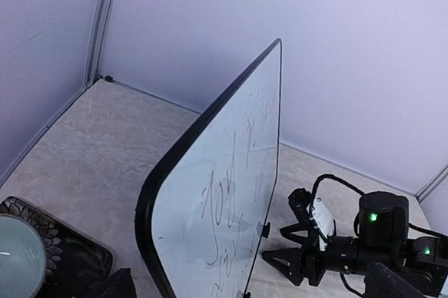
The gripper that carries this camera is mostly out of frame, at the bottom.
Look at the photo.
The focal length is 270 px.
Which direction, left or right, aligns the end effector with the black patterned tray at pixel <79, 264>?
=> left
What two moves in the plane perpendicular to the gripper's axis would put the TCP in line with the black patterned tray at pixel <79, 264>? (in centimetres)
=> left: 21.7 centimetres; down: 17.0 centimetres
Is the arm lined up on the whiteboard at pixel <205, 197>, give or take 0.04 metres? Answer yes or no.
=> yes
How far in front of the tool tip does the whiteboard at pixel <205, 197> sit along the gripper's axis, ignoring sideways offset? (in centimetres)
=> 7.4 centimetres
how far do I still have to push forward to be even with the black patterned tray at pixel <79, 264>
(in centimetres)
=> 12.8 centimetres
